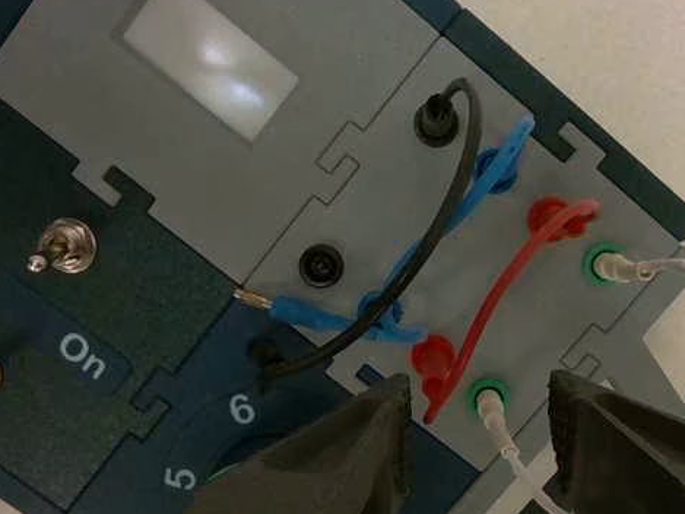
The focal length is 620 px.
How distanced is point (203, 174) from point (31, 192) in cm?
5.3

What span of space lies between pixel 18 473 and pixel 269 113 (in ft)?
0.475

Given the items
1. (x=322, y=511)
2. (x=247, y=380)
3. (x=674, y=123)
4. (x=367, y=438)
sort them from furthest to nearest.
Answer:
(x=674, y=123) > (x=247, y=380) > (x=367, y=438) > (x=322, y=511)

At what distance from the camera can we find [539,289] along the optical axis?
7.39 inches

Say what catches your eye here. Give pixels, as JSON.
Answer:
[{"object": "red wire", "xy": [485, 308]}]

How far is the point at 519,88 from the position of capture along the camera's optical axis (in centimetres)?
18.2

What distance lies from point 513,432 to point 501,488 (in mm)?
20

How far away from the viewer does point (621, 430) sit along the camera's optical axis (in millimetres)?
93

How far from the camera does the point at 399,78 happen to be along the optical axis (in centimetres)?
18.7

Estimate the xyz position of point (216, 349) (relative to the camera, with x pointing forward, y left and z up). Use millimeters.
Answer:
(206, 39, -30)

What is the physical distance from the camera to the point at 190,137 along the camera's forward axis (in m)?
0.199

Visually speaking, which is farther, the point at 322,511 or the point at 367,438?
the point at 367,438

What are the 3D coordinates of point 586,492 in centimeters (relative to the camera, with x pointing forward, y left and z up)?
(11.2, -4.7, -4.5)

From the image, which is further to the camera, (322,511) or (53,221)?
(53,221)

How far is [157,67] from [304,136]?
4.8 cm

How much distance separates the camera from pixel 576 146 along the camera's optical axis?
0.595 feet

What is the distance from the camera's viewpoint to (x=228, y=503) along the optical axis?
0.080 m

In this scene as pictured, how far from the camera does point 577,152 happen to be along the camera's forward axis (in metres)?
0.181
